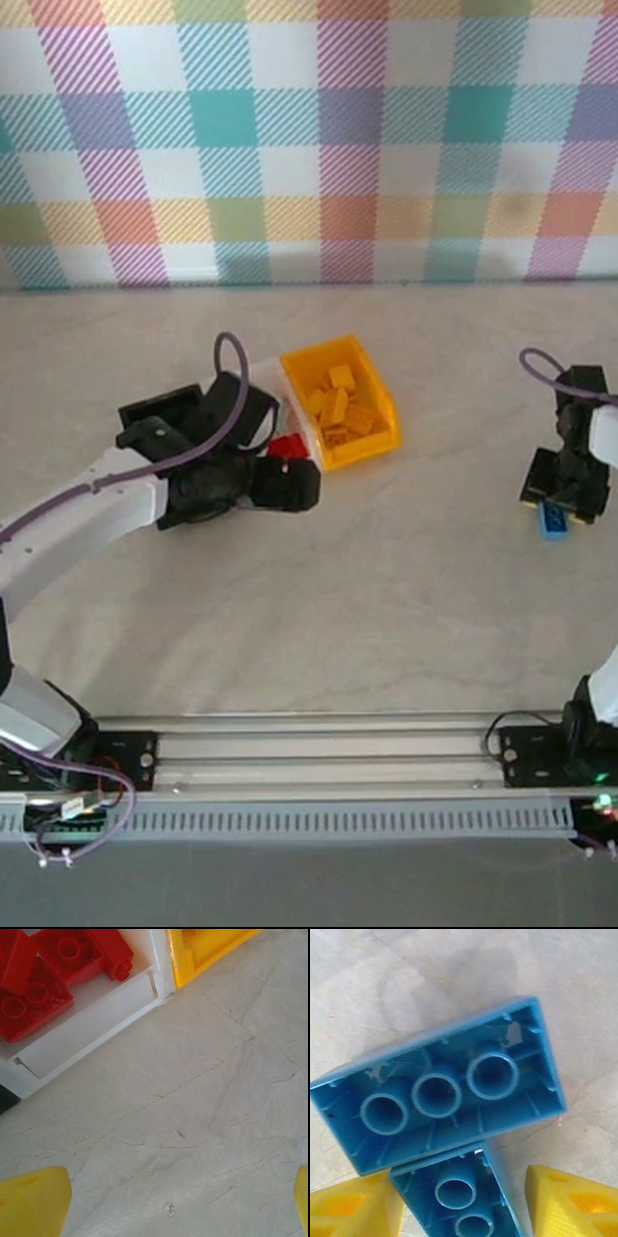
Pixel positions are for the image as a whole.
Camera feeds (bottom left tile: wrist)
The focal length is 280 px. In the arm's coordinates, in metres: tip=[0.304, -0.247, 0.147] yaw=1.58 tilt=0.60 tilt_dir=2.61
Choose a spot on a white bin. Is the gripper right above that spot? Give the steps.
White bin: pixel (91, 1023)
Going straight down, the gripper lands at: (125, 1130)
Gap right in the picture ≈ -0.027 m
Gap up in the picture ≈ 0.069 m
Picture right, in the arm's axes = (cos(yaw), sin(yaw)) = (cos(1.58), sin(1.58)) = (-0.009, 1.000)
Picture up, in the arm's axes = (-sin(yaw), cos(yaw)) = (-1.000, -0.009)
Move = gap right · picture right + gap up · picture up = -0.027 · (-0.009, 1.000) + 0.069 · (-1.000, -0.009) = (-0.069, -0.028) m
New position = tip + move = (0.304, -0.247) + (-0.069, -0.028) = (0.235, -0.275) m
Length of the move = √((-0.069)² + (-0.028)²) = 0.074 m
Lined up (within 0.02 m)? 0.074 ≥ 0.02, so no
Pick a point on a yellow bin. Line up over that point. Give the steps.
Yellow bin: pixel (241, 930)
Going straight down, the gripper lands at: (125, 1130)
Gap right in the picture ≈ 0.075 m
Gap up in the picture ≈ 0.145 m
Picture right, in the arm's axes = (cos(yaw), sin(yaw)) = (cos(1.58), sin(1.58)) = (-0.009, 1.000)
Picture up, in the arm's axes = (-sin(yaw), cos(yaw)) = (-1.000, -0.009)
Move = gap right · picture right + gap up · picture up = 0.075 · (-0.009, 1.000) + 0.145 · (-1.000, -0.009) = (-0.146, 0.074) m
New position = tip + move = (0.304, -0.247) + (-0.146, 0.074) = (0.158, -0.173) m
Length of the move = √((-0.146)² + 0.074²) = 0.164 m
Lined up before the move (within 0.02 m)? 0.164 ≥ 0.02, so no
